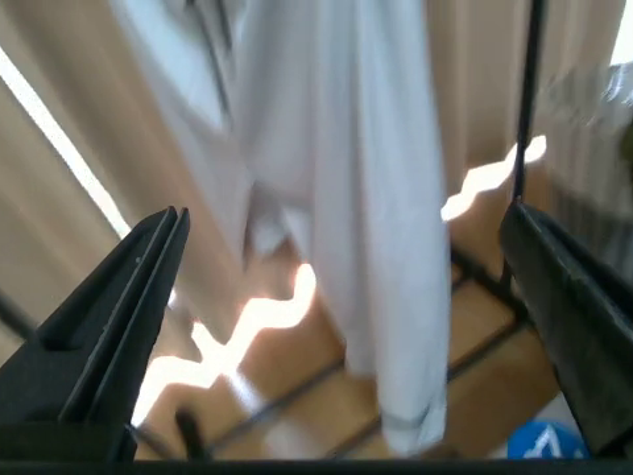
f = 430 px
Input: Is the point at (164, 255) nearer than 2.6 inches to the camera or not?
Output: no
Input: Which is the more faraway one, the point at (467, 421) or the point at (594, 36)?
Output: the point at (594, 36)
Input: Report the depth value at the point at (339, 453). (Unit: inches)
Output: 32.6 inches
Input: What is the distance between the camera and the point at (86, 222)? (Unit: inches)
Output: 26.8 inches
Input: Along the viewing direction, how far away is the point at (70, 185)? (Unit: inches)
Output: 25.0 inches
